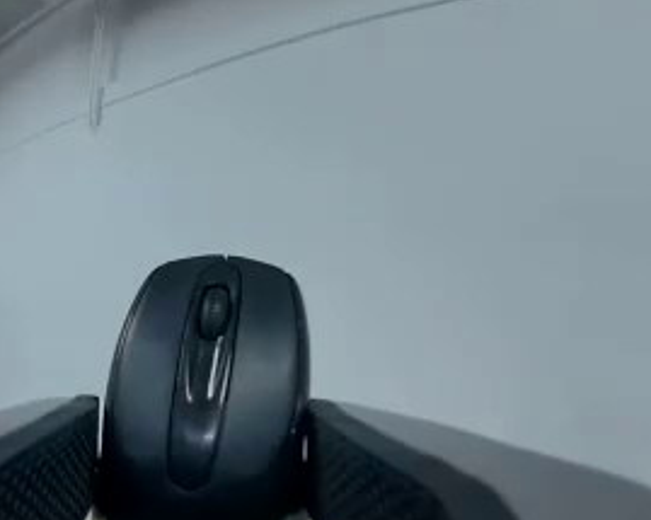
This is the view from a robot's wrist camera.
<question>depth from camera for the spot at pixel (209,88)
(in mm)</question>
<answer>Depth: 1181 millimeters.</answer>
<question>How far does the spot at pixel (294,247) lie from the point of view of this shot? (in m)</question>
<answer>Maybe 0.99 meters.</answer>
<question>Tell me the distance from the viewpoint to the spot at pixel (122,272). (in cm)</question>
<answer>Looks like 108 centimeters.</answer>
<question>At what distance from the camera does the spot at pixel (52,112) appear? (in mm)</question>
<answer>Depth: 1364 millimeters.</answer>
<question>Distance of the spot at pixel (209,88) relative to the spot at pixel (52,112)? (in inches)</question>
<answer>Just about 37 inches.</answer>
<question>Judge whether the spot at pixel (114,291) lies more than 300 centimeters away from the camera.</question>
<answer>no</answer>
